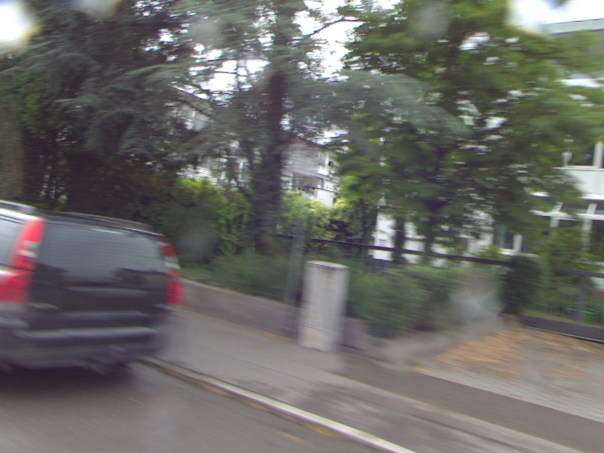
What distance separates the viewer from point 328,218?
24466 mm

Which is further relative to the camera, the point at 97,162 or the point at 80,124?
the point at 97,162

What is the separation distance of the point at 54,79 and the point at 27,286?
7178mm

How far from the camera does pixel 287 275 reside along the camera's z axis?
7469mm

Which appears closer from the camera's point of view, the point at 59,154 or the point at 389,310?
the point at 389,310

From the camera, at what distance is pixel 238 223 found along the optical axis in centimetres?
2031

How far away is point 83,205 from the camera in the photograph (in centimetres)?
1280

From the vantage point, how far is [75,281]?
14.2 ft

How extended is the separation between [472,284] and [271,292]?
10.6ft

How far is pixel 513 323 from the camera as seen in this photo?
10445 millimetres

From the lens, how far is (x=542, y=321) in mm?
10809

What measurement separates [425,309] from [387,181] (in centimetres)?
327

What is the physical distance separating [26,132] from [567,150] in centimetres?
1049

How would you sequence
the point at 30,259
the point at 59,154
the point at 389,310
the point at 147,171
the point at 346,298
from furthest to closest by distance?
1. the point at 147,171
2. the point at 59,154
3. the point at 346,298
4. the point at 389,310
5. the point at 30,259

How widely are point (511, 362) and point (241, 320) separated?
404 cm

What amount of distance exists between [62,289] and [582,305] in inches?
390

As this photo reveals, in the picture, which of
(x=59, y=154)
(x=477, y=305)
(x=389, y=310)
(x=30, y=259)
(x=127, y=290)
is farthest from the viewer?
(x=59, y=154)

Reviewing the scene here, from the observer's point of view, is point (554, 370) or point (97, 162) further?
point (97, 162)

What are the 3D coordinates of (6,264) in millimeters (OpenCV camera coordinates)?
(-2189, 277, 4140)

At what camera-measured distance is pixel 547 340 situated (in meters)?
9.56

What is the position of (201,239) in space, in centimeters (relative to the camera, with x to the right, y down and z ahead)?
(-210, 28, 1134)

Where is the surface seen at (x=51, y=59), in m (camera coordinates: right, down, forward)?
(-3.61, -2.34, 8.12)

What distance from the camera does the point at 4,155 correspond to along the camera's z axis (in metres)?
11.7
